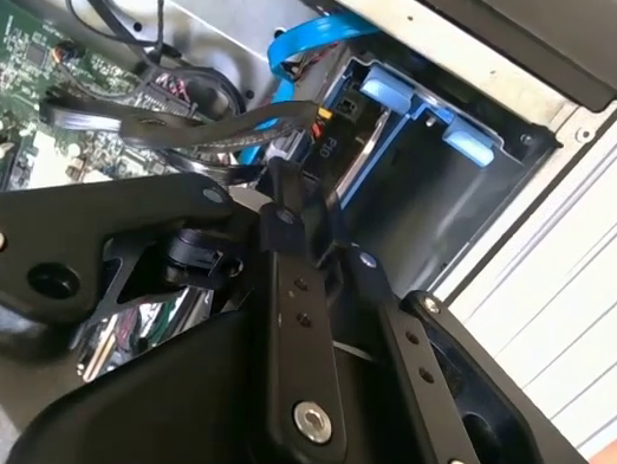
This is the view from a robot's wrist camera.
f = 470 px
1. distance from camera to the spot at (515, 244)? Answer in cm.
That's 33 centimetres.
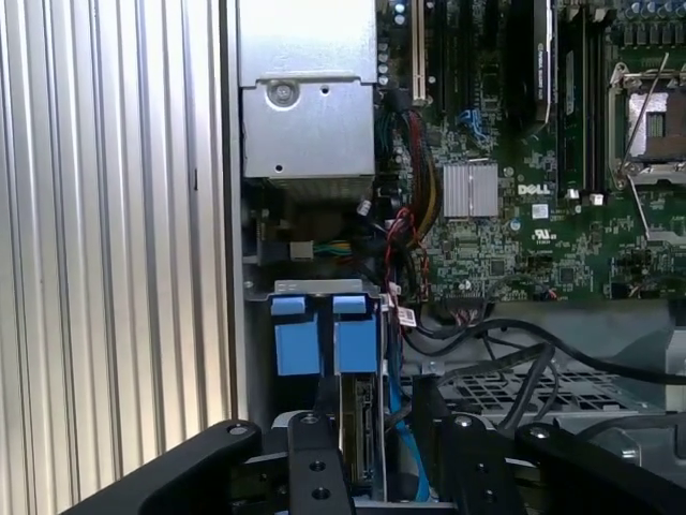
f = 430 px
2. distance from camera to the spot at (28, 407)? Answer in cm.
That's 37 centimetres.
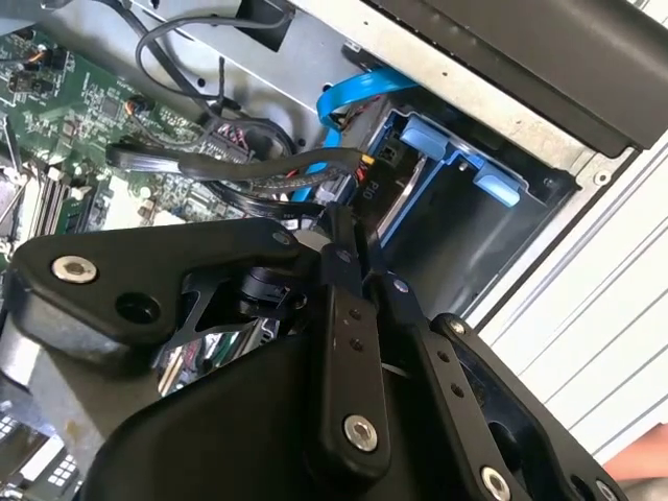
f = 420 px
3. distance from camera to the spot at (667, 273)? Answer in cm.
That's 31 centimetres.
